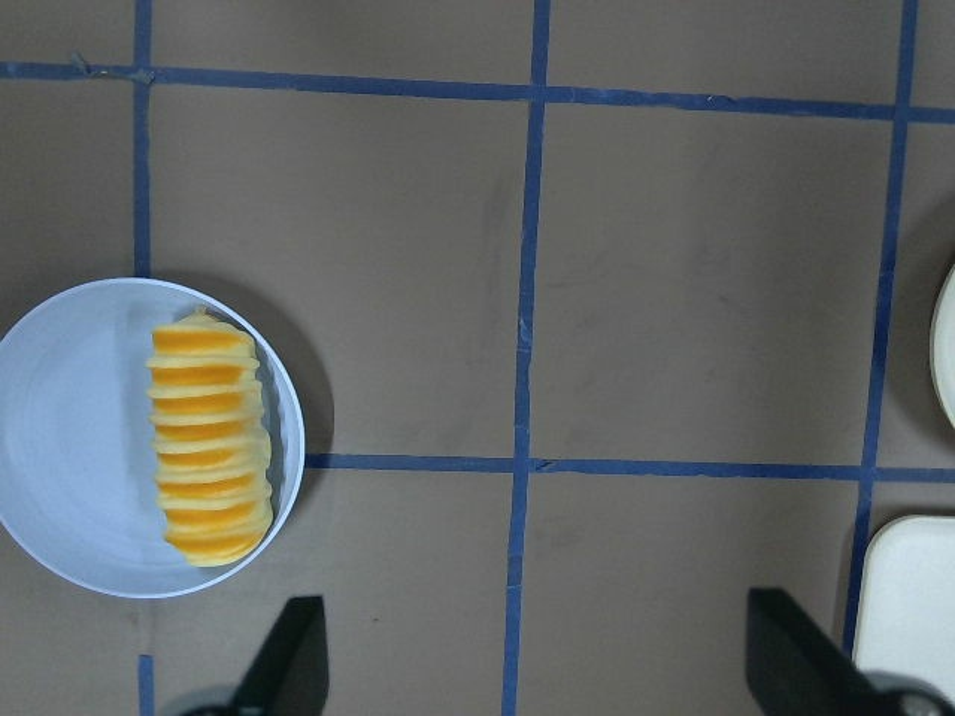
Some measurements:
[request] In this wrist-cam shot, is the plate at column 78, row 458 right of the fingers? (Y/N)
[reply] N
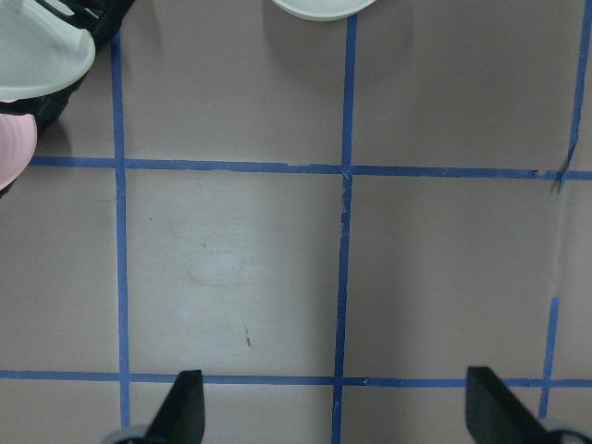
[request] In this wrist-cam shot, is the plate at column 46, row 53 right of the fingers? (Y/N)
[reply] N
